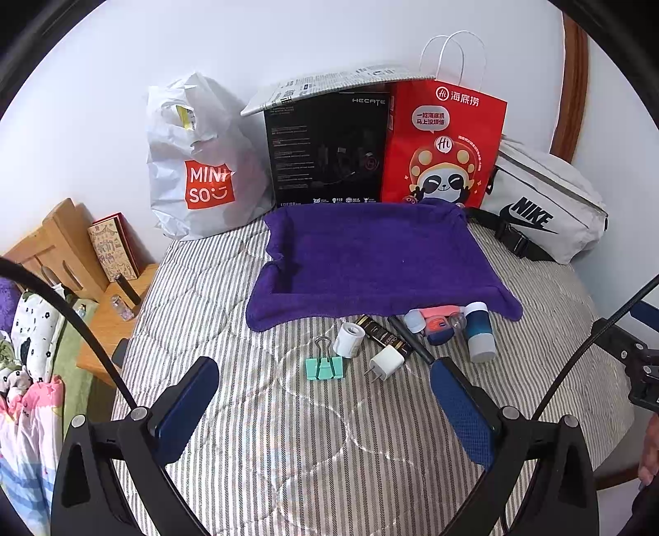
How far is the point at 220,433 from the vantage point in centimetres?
22.9

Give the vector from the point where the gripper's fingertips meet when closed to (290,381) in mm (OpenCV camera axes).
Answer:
(-40, 75, 144)

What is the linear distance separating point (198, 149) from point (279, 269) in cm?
21.0

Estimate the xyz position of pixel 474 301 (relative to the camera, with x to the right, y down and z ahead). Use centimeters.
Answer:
(21.1, 2.2, 31.4)

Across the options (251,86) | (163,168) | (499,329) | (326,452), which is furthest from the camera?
(251,86)

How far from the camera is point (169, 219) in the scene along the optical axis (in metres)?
0.408

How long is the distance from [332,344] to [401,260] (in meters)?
0.179

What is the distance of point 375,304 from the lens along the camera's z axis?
1.026 ft

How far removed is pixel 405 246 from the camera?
40.8 cm

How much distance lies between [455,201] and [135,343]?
2.104 ft

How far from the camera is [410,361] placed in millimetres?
284

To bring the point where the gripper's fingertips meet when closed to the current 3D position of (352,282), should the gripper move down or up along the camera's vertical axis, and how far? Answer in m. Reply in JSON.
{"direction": "up", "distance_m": 0.041}

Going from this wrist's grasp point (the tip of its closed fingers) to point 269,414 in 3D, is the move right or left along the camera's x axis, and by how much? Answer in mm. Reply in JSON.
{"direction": "left", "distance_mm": 61}

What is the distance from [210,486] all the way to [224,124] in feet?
1.530

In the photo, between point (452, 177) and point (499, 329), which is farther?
point (452, 177)

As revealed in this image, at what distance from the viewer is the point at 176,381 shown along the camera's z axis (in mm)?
270

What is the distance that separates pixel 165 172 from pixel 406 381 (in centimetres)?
48.0

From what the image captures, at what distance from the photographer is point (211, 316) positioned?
336 mm

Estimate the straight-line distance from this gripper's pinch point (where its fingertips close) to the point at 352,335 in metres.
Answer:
0.153

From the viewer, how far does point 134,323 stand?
53.0cm

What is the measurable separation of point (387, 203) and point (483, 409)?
424 mm

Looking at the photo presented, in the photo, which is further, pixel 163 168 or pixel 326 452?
pixel 163 168

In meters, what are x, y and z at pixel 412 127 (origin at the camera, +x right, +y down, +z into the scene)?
(0.149, -0.270, 0.351)

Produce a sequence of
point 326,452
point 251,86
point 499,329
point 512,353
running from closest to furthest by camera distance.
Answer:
point 326,452
point 512,353
point 499,329
point 251,86

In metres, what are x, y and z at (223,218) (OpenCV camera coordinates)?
(-0.184, -0.121, 0.416)

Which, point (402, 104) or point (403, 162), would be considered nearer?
point (402, 104)

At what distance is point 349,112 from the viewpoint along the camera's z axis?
34.5cm
